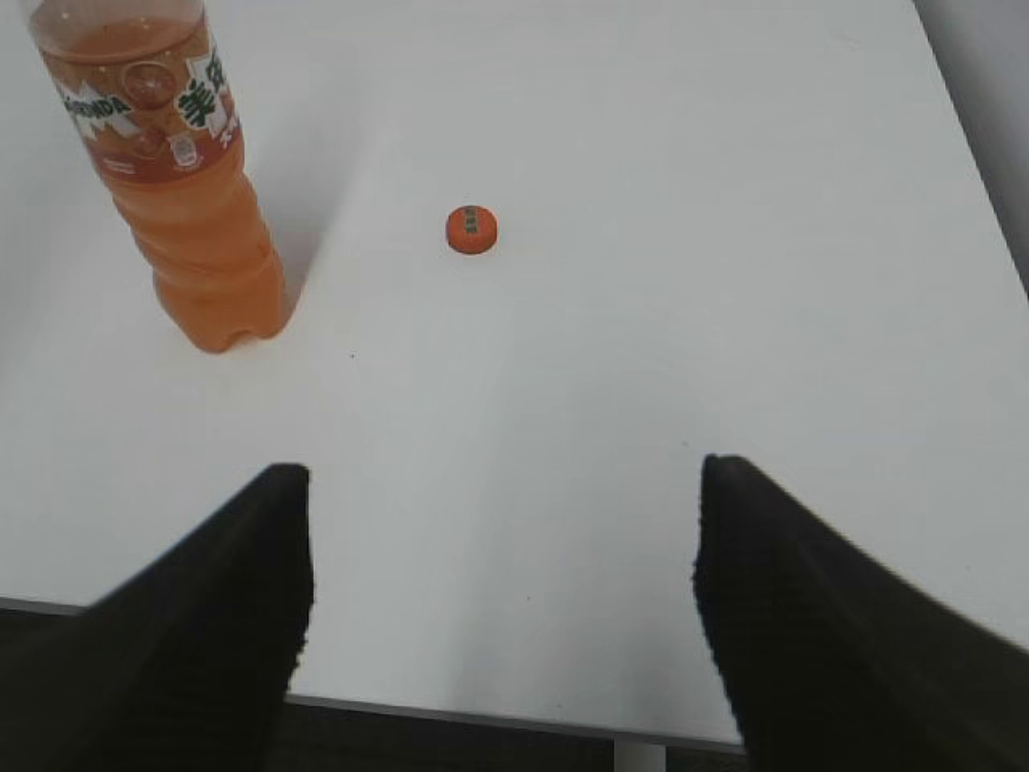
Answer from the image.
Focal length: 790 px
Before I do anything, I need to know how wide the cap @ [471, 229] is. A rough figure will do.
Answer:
roughly 0.03m
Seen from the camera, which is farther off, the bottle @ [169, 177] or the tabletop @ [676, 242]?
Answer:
the tabletop
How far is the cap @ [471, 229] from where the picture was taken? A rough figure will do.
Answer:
roughly 0.45m
